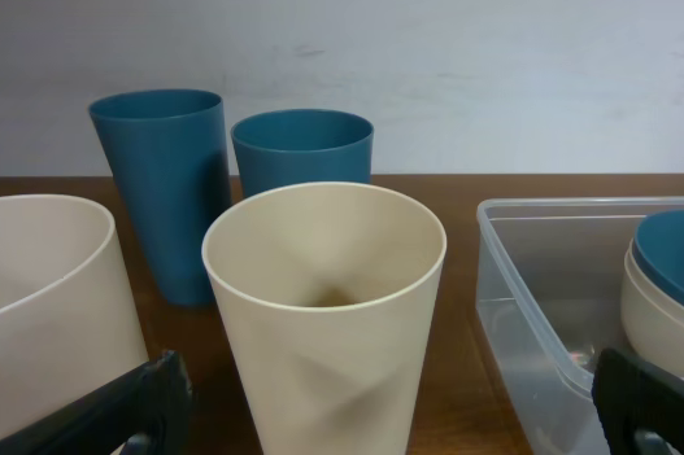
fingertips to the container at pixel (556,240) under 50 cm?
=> yes
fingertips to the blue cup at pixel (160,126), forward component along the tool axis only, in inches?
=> about 8.2 in
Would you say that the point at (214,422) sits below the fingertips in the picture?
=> yes
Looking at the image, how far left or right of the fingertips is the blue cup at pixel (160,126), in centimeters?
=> left by 15.8 cm
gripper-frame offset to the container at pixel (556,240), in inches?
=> right by 5.3 in, down by 3.9 in, forward by 9.6 in
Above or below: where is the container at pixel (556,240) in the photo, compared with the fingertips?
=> above
